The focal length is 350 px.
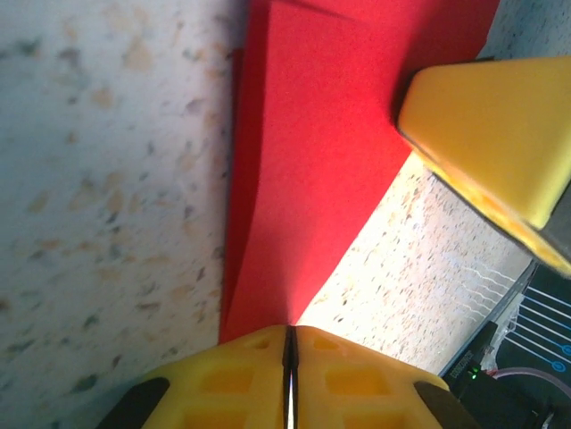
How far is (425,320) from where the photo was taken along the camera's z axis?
196mm

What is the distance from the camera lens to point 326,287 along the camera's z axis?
10.1cm

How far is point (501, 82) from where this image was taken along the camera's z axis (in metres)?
0.07

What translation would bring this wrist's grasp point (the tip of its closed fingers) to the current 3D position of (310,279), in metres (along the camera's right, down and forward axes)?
(0.006, -0.017, 0.001)

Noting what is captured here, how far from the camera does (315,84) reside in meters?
0.07

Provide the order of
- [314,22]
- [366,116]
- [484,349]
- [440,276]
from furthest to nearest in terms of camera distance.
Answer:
[484,349]
[440,276]
[366,116]
[314,22]

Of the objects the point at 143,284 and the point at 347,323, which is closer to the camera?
the point at 143,284

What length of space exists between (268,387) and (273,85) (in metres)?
0.05

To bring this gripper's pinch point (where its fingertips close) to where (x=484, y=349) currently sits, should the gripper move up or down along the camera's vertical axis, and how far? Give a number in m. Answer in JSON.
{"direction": "down", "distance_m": 0.123}

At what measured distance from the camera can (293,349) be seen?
0.08 metres

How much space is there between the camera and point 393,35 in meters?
0.08

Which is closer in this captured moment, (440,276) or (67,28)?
(67,28)

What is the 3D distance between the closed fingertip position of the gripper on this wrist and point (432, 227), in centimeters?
8.4

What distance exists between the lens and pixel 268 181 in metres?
0.07

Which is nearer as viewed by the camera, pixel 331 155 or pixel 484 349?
pixel 331 155

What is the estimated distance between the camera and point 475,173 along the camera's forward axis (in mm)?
75

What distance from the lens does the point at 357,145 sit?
8.5 cm

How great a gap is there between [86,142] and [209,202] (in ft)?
0.07

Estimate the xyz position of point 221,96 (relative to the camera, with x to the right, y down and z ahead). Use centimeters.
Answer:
(-1.0, -1.8, 5.4)

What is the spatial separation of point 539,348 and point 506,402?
13.55 inches

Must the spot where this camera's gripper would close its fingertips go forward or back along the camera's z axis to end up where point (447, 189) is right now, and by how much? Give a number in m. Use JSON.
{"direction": "forward", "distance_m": 0.047}

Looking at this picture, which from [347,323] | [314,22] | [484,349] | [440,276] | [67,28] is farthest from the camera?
[484,349]

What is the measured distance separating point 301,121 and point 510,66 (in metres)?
0.04

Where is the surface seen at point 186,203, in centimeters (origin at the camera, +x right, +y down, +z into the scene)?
(-1.6, -0.2, 5.7)

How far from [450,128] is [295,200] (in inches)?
1.51

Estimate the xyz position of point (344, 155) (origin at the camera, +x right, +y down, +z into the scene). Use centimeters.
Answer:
(1.4, -1.4, 8.3)

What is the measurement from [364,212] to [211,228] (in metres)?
0.05
